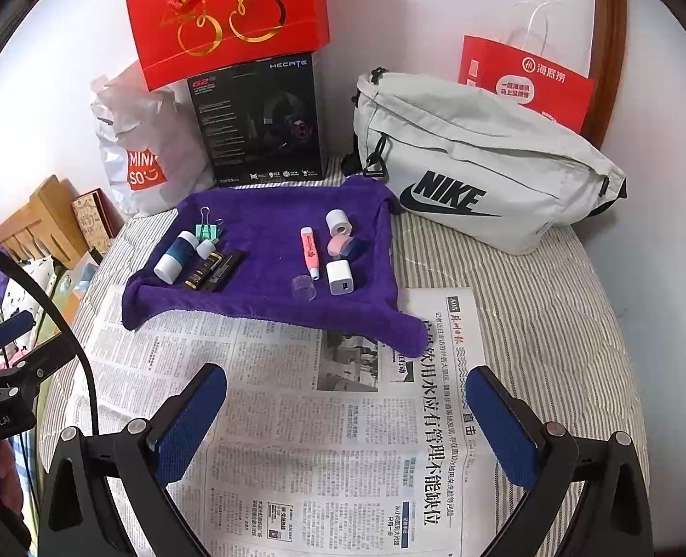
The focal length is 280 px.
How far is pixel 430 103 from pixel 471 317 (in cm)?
27.8

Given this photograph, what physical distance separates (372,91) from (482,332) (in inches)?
12.99

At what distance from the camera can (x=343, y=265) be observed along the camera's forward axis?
1.045ft

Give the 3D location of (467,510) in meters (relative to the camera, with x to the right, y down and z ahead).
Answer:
(0.113, 0.210, 0.173)

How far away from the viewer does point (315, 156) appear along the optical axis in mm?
452

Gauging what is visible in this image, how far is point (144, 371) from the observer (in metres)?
0.273

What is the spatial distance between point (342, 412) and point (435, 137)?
34.8cm

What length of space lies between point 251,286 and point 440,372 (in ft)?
0.796

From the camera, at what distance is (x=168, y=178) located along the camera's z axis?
1.334 ft

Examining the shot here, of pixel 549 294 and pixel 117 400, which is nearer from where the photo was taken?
pixel 117 400

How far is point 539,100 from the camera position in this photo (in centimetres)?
30.9

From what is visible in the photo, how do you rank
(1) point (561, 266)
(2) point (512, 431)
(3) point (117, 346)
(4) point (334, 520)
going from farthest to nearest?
1. (1) point (561, 266)
2. (3) point (117, 346)
3. (4) point (334, 520)
4. (2) point (512, 431)

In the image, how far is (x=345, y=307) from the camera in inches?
10.92

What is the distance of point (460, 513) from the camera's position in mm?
172

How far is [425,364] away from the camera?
10.61 inches

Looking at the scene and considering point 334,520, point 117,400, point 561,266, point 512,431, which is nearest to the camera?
point 512,431

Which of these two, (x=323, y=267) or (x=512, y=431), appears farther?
(x=323, y=267)

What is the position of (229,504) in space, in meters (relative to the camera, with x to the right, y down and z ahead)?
(-0.106, 0.208, 0.183)

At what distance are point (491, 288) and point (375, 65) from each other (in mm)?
415

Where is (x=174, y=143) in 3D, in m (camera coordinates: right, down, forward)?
(-0.282, -0.227, 0.373)

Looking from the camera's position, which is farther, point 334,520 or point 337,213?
point 337,213

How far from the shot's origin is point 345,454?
0.214 metres

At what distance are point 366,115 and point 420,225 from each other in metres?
0.178
